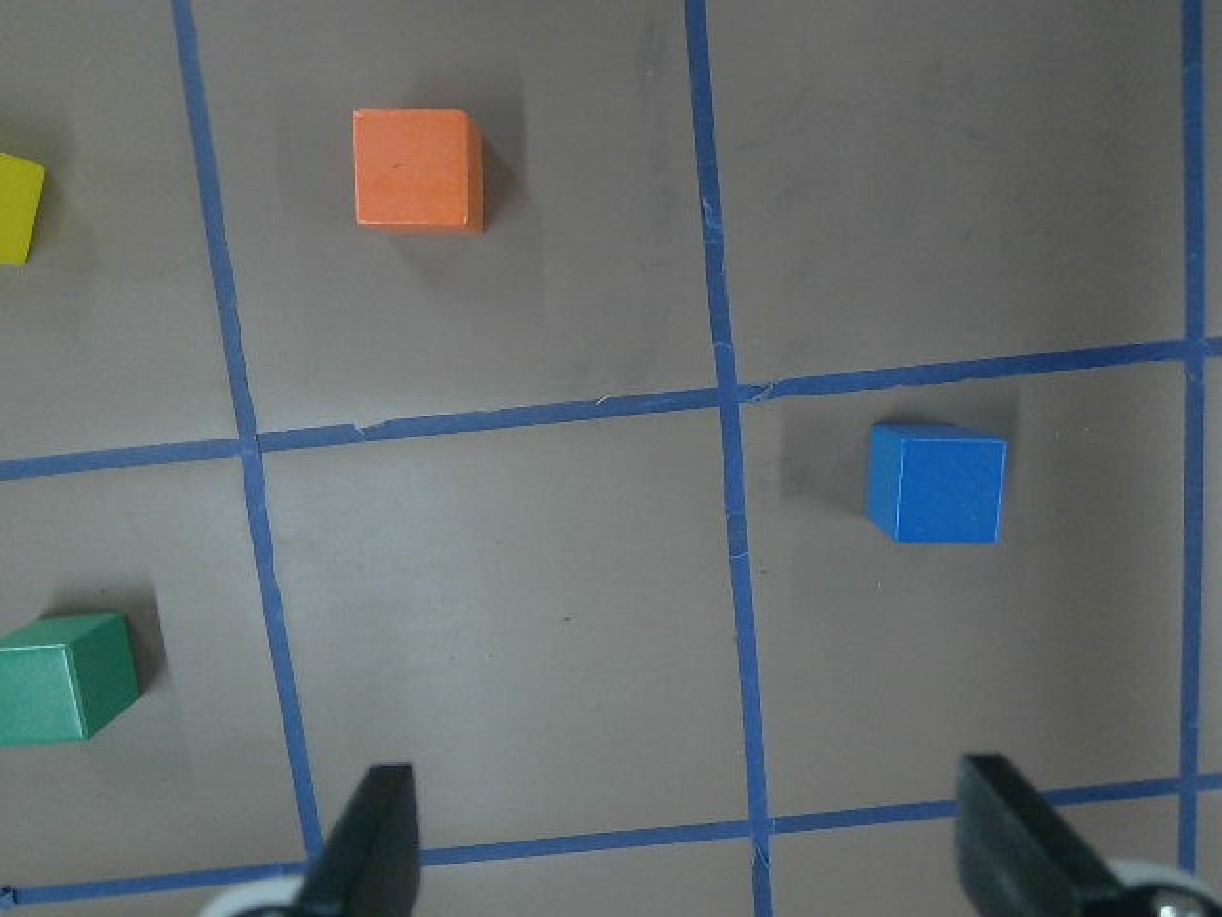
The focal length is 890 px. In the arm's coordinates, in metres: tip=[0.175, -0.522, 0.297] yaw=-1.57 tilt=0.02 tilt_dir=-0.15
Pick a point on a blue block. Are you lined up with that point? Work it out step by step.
Blue block: pixel (936, 482)
Spot straight below the gripper: (638, 515)
Error right in the image ≈ 0.135 m
Error up in the image ≈ 0.020 m
Image right, in the arm's axes = (cos(yaw), sin(yaw)) = (cos(-1.57), sin(-1.57)) = (0.001, -1.000)
Image up, in the arm's axes = (-sin(yaw), cos(yaw)) = (1.000, 0.001)
Move = error right * image right + error up * image up = 0.135 * (0.001, -1.000) + 0.020 * (1.000, 0.001) = (0.020, -0.135) m
Target = tip + move = (0.175, -0.522) + (0.020, -0.135) = (0.195, -0.657) m
Length of the move = sqrt(0.020^2 + (-0.135)^2) = 0.136 m
Lined up (within 0.02 m)? 0.136 >= 0.02, so no
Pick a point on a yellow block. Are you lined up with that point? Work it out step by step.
Yellow block: pixel (20, 176)
Spot straight below the gripper: (638, 515)
Error right in the image ≈ -0.287 m
Error up in the image ≈ 0.172 m
Image right, in the arm's axes = (cos(yaw), sin(yaw)) = (cos(-1.57), sin(-1.57)) = (0.001, -1.000)
Image up, in the arm's axes = (-sin(yaw), cos(yaw)) = (1.000, 0.001)
Move = error right * image right + error up * image up = -0.287 * (0.001, -1.000) + 0.172 * (1.000, 0.001) = (0.172, 0.287) m
Target = tip + move = (0.175, -0.522) + (0.172, 0.287) = (0.347, -0.235) m
Length of the move = sqrt(0.172^2 + 0.287^2) = 0.335 m
Lined up (within 0.02 m)? 0.335 >= 0.02, so no
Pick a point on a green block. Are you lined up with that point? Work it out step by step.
Green block: pixel (65, 667)
Spot straight below the gripper: (638, 515)
Error right in the image ≈ -0.274 m
Error up in the image ≈ -0.059 m
Image right, in the arm's axes = (cos(yaw), sin(yaw)) = (cos(-1.57), sin(-1.57)) = (0.001, -1.000)
Image up, in the arm's axes = (-sin(yaw), cos(yaw)) = (1.000, 0.001)
Move = error right * image right + error up * image up = -0.274 * (0.001, -1.000) + (-0.059) * (1.000, 0.001) = (-0.059, 0.274) m
Target = tip + move = (0.175, -0.522) + (-0.059, 0.274) = (0.116, -0.248) m
Length of the move = sqrt((-0.059)^2 + 0.274^2) = 0.280 m
Lined up (within 0.02 m)? 0.280 >= 0.02, so no
